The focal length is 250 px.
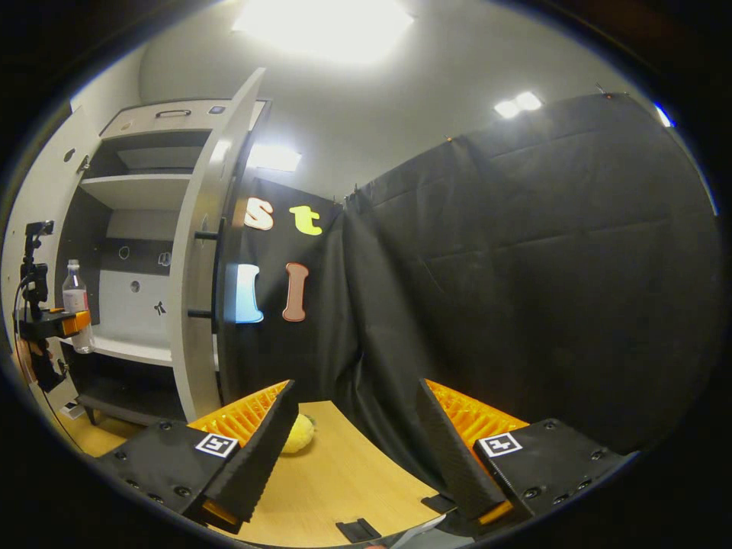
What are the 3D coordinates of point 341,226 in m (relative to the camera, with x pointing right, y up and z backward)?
(-0.161, 0.367, -1.611)

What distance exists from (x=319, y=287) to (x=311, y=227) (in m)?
0.425

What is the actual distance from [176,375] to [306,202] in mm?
1478

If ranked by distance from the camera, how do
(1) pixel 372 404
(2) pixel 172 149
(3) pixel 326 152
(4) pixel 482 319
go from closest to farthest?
(2) pixel 172 149, (4) pixel 482 319, (1) pixel 372 404, (3) pixel 326 152

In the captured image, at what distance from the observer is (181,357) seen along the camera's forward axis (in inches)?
7.66

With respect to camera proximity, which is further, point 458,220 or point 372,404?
point 372,404

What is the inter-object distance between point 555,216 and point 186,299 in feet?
2.969

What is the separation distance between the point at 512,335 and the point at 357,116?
224.1 cm

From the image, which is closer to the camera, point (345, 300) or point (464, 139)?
point (464, 139)

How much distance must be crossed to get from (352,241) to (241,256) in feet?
2.255

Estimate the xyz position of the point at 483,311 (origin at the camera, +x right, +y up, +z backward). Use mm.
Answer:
(413, -145, -776)

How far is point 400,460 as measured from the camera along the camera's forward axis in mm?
784

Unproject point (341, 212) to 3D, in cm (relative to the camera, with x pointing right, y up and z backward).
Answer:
(-16.8, 50.2, -166.8)

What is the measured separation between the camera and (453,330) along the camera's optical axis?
0.863 meters

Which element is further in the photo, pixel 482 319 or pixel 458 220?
pixel 458 220

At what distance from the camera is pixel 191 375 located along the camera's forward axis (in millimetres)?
215

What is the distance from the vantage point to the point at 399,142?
82.36 inches

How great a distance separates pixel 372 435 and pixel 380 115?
2.687m

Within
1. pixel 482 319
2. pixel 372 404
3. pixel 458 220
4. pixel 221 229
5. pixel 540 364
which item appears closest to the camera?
pixel 221 229

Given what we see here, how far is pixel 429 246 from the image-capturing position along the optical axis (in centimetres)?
101.1

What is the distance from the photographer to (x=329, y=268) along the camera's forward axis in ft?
4.802

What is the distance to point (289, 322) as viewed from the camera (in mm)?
1178

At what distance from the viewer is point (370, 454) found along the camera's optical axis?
583 millimetres
